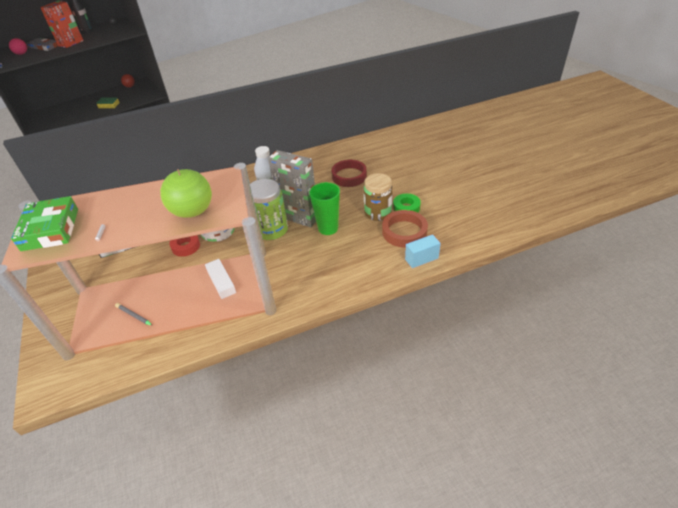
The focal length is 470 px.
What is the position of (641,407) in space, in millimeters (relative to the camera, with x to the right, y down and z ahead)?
(940, 479, 1463)

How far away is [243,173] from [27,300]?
0.412m

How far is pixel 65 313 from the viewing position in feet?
3.106

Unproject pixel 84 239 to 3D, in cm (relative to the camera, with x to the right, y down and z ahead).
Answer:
(-40.7, -2.4, 75.1)

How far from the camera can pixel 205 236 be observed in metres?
1.064

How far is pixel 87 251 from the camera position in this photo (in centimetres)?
73.0

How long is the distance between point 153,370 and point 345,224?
0.510 m

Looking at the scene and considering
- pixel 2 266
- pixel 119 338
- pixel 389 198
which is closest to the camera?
pixel 2 266

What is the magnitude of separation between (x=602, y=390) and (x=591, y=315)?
0.312 meters

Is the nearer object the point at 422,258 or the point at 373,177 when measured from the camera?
the point at 422,258

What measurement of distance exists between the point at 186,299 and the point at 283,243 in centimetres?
24.4

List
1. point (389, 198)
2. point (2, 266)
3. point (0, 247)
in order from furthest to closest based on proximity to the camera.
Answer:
point (0, 247)
point (389, 198)
point (2, 266)

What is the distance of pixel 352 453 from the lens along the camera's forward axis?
4.632 feet

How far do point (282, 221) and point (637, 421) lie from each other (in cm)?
125.0

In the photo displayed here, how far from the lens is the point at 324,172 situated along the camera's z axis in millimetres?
1250

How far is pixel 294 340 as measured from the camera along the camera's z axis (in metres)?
1.716

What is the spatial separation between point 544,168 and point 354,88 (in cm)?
61.5

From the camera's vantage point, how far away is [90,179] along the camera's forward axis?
1318 millimetres

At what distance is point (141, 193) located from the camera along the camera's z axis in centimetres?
83.2

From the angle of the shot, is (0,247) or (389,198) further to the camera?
(0,247)

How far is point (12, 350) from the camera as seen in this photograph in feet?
5.762

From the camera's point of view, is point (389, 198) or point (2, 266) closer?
point (2, 266)

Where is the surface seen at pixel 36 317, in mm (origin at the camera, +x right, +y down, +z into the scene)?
(-501, 105, 779)
